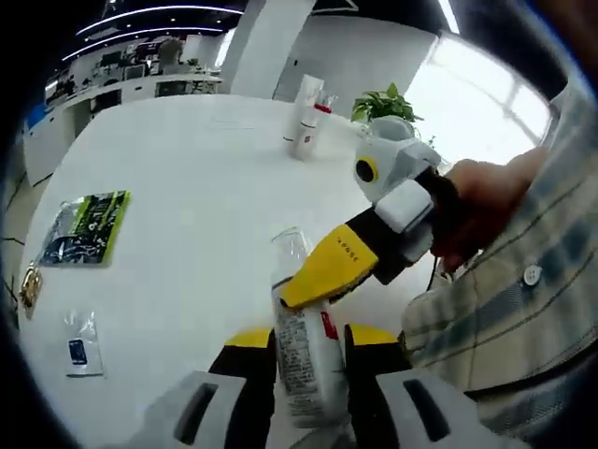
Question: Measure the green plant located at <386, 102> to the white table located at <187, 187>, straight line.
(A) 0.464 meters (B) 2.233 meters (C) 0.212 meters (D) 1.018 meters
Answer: D

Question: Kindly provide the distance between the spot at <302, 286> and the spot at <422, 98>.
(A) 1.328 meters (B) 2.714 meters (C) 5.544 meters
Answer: B

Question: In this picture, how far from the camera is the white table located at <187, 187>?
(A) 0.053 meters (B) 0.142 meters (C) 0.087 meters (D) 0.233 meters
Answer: D

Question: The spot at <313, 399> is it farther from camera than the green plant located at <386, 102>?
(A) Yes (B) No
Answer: B

